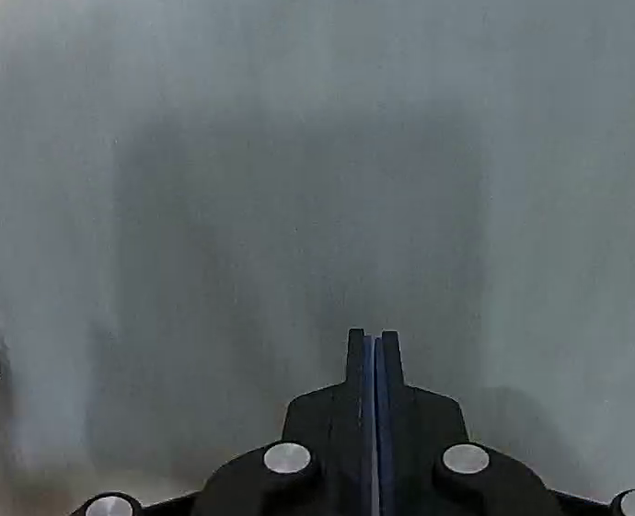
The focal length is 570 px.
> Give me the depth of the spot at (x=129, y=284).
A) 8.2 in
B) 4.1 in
A)
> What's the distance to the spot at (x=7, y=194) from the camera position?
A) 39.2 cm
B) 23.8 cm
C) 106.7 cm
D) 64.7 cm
B)
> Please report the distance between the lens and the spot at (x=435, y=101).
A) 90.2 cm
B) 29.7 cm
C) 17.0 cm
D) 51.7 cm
C)
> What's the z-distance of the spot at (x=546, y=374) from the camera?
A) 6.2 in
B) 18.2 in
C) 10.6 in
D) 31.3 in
A)
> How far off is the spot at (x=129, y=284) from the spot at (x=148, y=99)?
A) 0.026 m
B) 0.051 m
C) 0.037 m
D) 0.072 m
D)
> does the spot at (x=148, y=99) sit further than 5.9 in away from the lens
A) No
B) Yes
B)
